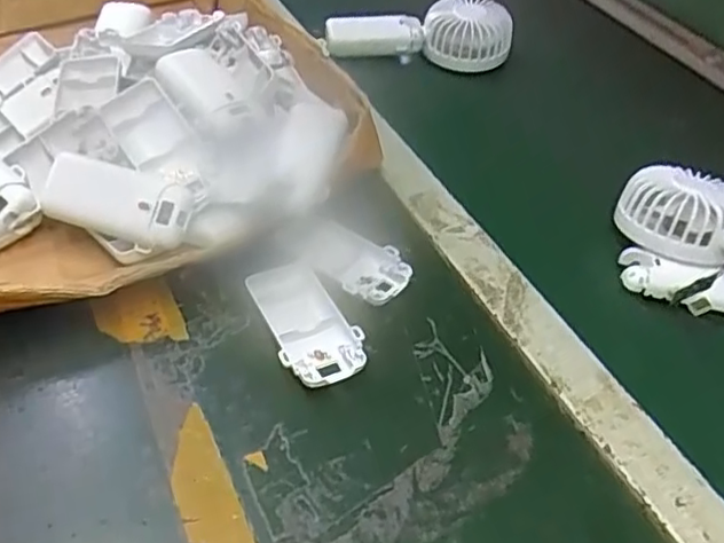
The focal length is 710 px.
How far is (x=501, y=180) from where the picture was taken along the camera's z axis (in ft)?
2.561

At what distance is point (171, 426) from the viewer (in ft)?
1.276

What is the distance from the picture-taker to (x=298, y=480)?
1.235 ft

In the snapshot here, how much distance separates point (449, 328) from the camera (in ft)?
1.514

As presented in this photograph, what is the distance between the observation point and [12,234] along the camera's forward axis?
45.3 centimetres

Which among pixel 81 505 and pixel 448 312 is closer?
pixel 81 505

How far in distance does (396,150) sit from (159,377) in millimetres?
252

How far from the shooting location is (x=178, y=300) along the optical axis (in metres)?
0.449

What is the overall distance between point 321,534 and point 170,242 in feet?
0.659

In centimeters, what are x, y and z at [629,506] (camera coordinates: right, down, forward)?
(14.3, 12.6, 38.8)

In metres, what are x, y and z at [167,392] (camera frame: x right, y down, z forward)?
(-0.112, 0.070, 0.405)

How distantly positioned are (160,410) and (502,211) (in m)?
0.508

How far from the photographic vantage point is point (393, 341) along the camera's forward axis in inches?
17.75

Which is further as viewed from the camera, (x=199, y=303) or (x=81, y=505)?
(x=199, y=303)

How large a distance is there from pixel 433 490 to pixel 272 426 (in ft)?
0.310

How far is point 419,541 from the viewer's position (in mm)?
362

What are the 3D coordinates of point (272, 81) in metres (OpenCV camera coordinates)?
(-0.065, -0.136, 0.508)

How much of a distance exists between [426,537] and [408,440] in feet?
0.182

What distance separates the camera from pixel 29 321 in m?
0.419

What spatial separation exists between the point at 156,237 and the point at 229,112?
0.101 m

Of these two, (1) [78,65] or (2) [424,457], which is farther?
(1) [78,65]

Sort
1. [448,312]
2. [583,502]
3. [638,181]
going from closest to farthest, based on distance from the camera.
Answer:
1. [583,502]
2. [448,312]
3. [638,181]

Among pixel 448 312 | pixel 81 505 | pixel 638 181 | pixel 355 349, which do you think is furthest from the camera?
pixel 638 181
